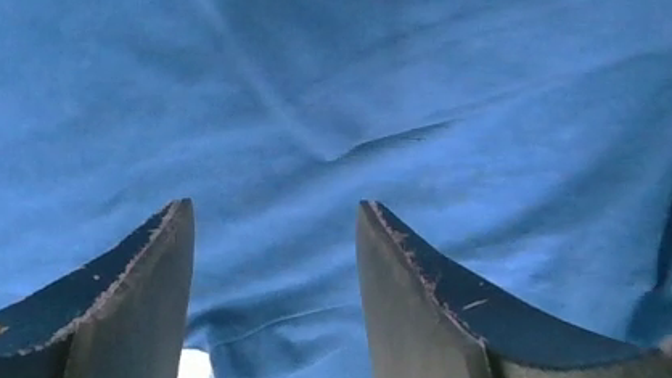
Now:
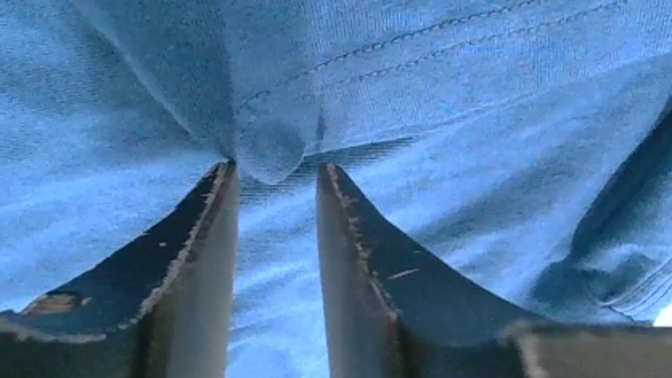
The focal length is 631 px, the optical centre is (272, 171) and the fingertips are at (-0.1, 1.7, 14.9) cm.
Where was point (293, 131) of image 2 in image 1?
[347, 112]
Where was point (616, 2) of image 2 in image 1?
out of view
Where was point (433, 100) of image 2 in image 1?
[458, 85]
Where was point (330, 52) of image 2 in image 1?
[370, 42]
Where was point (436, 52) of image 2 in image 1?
[453, 42]
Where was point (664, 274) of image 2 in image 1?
out of view
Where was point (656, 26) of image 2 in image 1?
[645, 20]
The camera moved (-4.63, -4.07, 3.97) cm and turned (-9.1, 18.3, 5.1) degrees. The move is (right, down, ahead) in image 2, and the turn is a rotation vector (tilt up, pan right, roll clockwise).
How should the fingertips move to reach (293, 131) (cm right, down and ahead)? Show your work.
Same point in image 1: (347, 112)
Lens distortion: small
With the camera's turn undone = (347, 112) rotated by (9.1, -18.3, -5.1) degrees = (132, 9)
Parallax in x = 132 - 293 = -161 px
Pixels from centre = 132 - 272 = -140 px
Depth = (focal length * move right - pixels from centre * move ahead) / parallax = (631 * (-4.63) - (-140) * 3.97) / (-161) = (-2921.53 - (-555.8)) / (-161) = -2365.73 / (-161) = 14.7 cm
Right of the camera = (x - centre x) * depth / focal length = (293 - 272) * 14.7 / 631 = 0.5 cm
Down from the camera = (y - centre y) * depth / focal length = (131 - 171) * 14.7 / 631 = -0.9 cm
From the fingertips = (right, down, depth) - fingertips = (0.5, -0.9, 14.7) - (-0.1, 1.7, 14.9) = (0.6, -2.6, -0.2) cm
Between the fingers? no
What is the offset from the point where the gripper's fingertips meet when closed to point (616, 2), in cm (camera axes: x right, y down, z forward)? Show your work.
Same point in image 1: out of view, so can't triangulate
Estimated depth ≈ 13.1 cm
Right of the camera = (x - centre x) * depth / focal length = (616 - 272) * 13.1 / 631 = 7.1 cm
Down from the camera = (y - centre y) * depth / focal length = (2 - 171) * 13.1 / 631 = -3.5 cm
From the fingertips = (right, down, depth) - fingertips = (7.1, -3.5, 13.1) - (-0.1, 1.7, 14.9) = (7.2, -5.2, -1.8) cm
Between the fingers? no
